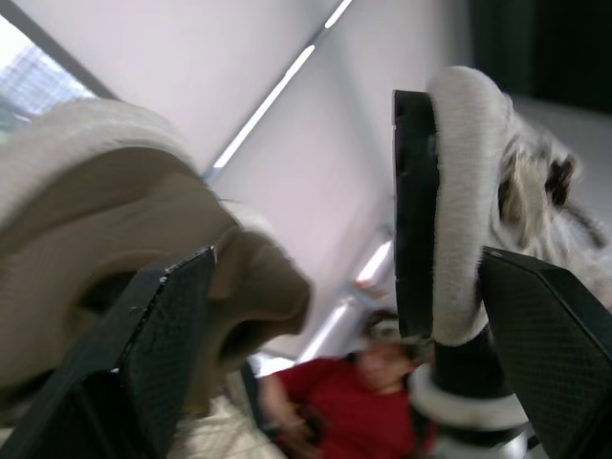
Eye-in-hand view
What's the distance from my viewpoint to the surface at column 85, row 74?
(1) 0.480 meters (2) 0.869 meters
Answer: 2
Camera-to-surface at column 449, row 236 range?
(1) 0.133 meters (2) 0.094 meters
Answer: 2
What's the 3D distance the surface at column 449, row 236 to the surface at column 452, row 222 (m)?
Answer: 0.004 meters
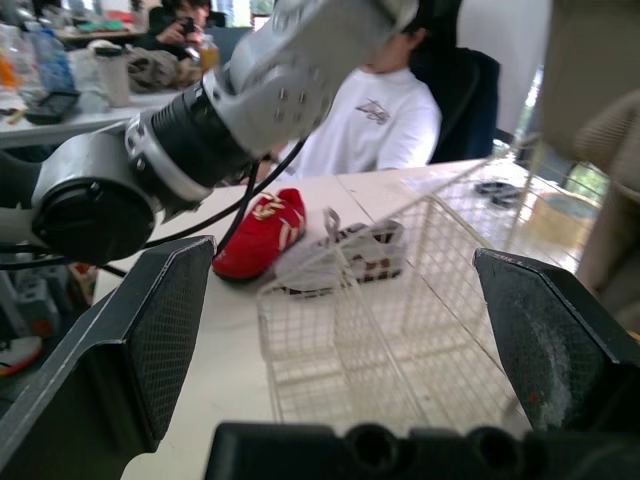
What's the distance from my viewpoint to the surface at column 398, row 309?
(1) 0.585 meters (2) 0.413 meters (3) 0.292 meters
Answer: 2
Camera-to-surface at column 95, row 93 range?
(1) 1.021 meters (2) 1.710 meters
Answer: 1
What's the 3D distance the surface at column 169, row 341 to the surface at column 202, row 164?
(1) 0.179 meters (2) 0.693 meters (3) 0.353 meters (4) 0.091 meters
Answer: 1
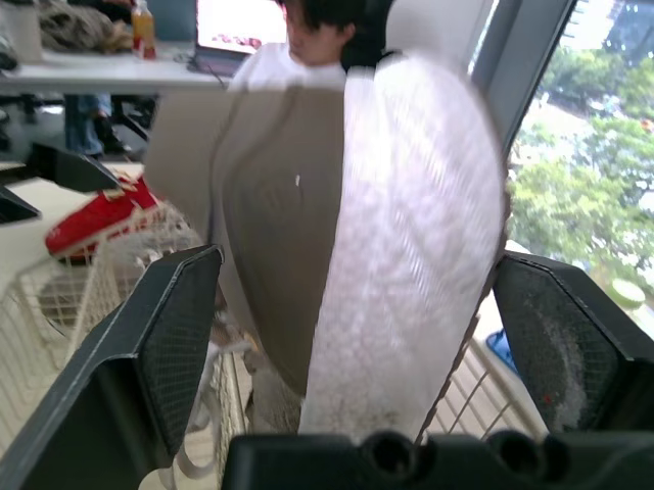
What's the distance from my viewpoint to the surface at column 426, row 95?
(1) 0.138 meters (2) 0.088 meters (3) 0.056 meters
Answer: 2
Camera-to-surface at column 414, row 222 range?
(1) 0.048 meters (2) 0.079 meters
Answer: 2
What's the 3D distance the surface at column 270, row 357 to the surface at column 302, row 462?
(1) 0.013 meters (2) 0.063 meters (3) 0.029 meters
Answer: 2
